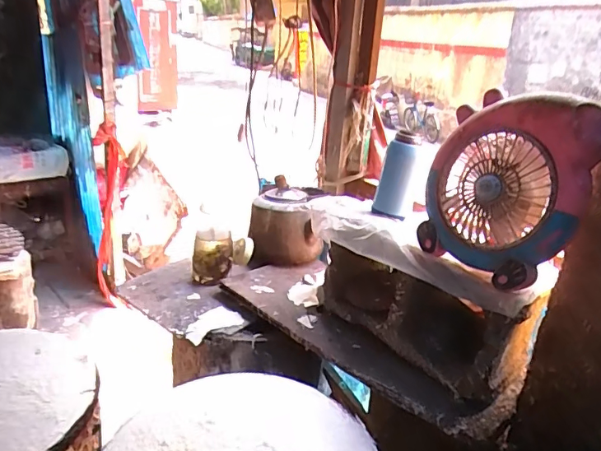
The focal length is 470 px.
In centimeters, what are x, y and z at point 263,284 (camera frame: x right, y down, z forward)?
(-8.6, 13.5, 108.6)

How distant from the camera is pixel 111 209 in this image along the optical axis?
271.5 centimetres

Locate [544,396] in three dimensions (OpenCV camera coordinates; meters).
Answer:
(0.401, 0.280, 0.769)

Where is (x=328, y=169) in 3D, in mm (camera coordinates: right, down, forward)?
(77, -156, 1316)

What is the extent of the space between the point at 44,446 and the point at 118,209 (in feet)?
7.335

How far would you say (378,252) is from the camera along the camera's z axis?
0.856 metres

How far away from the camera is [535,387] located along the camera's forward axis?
790 millimetres

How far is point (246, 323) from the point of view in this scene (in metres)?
0.974

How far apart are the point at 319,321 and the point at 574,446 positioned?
479 millimetres

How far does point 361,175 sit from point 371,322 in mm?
509

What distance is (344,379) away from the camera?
1319 mm

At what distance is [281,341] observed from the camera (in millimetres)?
946

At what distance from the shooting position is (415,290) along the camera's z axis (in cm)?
85.5

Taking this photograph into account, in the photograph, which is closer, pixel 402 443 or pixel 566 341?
pixel 566 341

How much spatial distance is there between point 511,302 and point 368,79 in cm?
74.6

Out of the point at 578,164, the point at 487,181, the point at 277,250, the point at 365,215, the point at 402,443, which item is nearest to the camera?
the point at 578,164

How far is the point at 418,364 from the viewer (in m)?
0.844

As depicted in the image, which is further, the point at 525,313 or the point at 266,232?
the point at 266,232

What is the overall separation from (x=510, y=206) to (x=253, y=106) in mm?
997

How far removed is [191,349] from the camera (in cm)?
97.9

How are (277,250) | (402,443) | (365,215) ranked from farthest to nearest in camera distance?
1. (277,250)
2. (365,215)
3. (402,443)

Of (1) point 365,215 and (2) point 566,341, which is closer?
(2) point 566,341

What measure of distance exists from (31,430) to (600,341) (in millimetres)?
826
